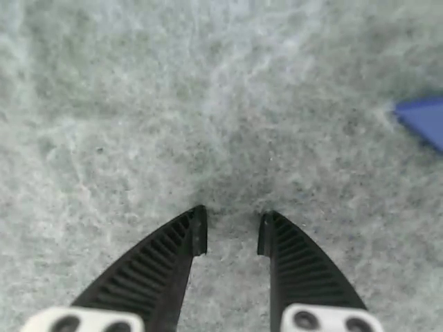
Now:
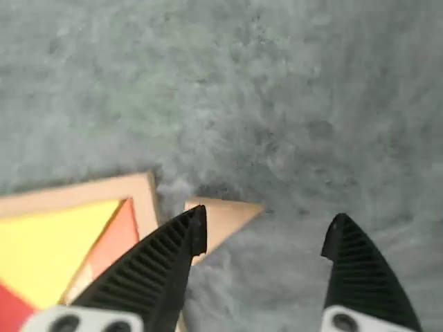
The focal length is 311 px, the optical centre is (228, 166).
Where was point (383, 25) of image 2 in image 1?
out of view
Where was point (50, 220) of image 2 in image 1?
out of view
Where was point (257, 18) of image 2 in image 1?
out of view
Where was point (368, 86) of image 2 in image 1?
out of view
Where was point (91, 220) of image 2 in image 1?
out of view
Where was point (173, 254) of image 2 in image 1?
on the gripper
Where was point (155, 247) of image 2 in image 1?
on the gripper
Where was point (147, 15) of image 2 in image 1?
out of view
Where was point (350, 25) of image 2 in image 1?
out of view
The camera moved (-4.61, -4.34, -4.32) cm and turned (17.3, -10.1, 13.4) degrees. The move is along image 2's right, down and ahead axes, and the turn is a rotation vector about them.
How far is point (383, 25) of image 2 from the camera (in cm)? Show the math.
In image 1: out of view, so can't triangulate
Estimated depth ≈ 14.1 cm
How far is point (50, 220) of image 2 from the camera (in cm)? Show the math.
In image 1: out of view, so can't triangulate
Estimated depth ≈ 15.0 cm
